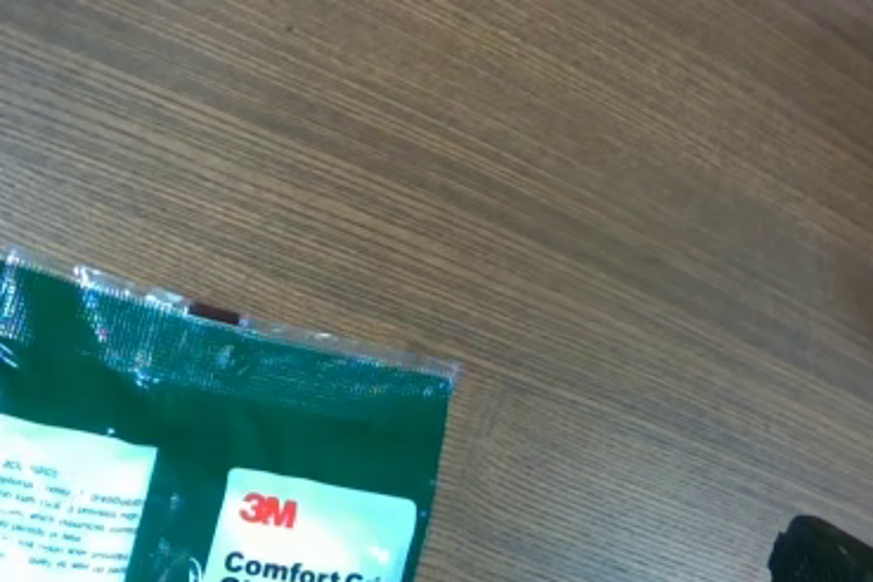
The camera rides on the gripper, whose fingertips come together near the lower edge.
how far till the fingertips are even with the package located at (180, 471)
[a] 0.097 m
[b] 0.151 m

a

With a tolerance of 0.043 m, is the gripper pointed at the package located at (180, 471)?
[a] Yes
[b] No

b

